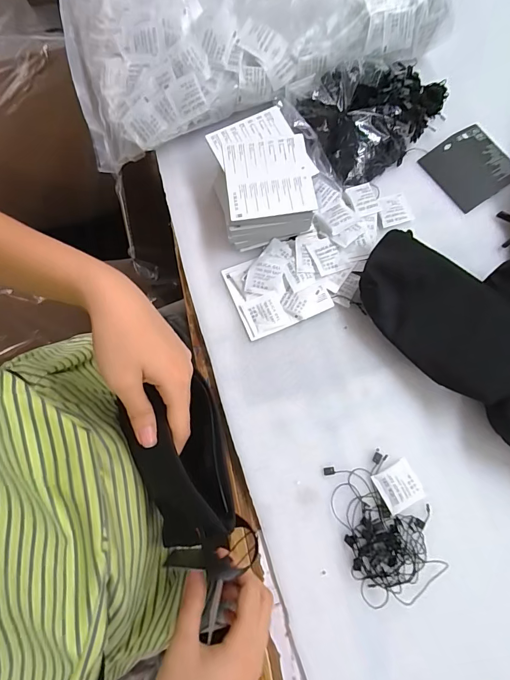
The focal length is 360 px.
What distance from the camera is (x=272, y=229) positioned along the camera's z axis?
39.7 centimetres

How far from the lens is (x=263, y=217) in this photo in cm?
37.4

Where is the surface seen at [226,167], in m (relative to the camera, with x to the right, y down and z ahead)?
(-0.031, -0.189, 0.394)

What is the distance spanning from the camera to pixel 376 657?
325 mm

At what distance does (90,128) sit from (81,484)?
1.351 feet

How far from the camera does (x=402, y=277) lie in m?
0.366

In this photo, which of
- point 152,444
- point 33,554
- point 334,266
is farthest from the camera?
point 334,266

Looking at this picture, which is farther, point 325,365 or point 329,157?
point 329,157

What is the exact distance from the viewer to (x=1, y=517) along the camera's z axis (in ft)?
0.719

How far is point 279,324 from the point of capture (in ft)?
1.297

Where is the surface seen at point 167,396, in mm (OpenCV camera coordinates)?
(-66, 43, 276)

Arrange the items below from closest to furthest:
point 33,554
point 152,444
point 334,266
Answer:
point 33,554
point 152,444
point 334,266

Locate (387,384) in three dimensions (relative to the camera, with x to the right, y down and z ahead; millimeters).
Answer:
(141, 47, 383)

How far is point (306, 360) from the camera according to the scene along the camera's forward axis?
15.30 inches

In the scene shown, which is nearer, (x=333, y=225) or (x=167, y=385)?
(x=167, y=385)

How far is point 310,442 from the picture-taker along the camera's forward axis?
368 millimetres

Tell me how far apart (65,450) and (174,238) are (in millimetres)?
267

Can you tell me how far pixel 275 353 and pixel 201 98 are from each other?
1.011 ft

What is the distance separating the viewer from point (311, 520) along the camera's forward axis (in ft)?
1.149

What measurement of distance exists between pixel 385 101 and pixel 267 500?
46.7cm

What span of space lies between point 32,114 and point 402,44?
713 mm

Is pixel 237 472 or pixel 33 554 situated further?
pixel 237 472

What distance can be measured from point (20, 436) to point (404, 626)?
14.50 inches
